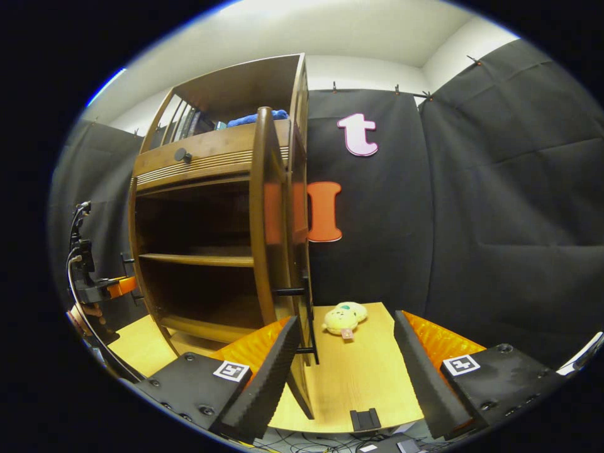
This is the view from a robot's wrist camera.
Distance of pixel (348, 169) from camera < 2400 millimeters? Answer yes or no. yes
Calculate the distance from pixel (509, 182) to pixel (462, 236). about 370 millimeters
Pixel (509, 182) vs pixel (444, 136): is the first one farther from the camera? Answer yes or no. no
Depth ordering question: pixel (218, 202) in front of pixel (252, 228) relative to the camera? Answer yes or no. no
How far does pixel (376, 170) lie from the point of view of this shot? about 957 millimeters
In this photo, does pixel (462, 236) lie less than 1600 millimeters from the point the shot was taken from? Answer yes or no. yes
